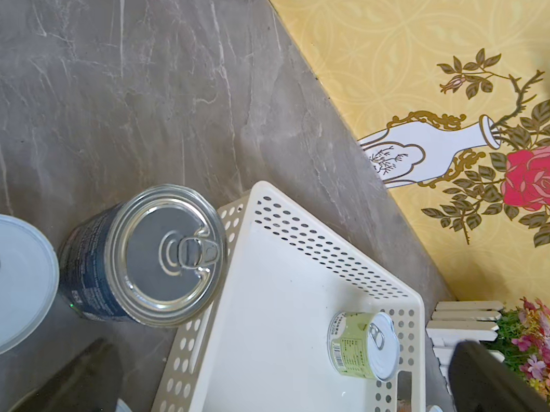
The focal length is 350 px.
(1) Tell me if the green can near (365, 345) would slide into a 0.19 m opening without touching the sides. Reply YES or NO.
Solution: YES
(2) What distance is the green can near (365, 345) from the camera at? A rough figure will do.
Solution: It's 43 cm away.
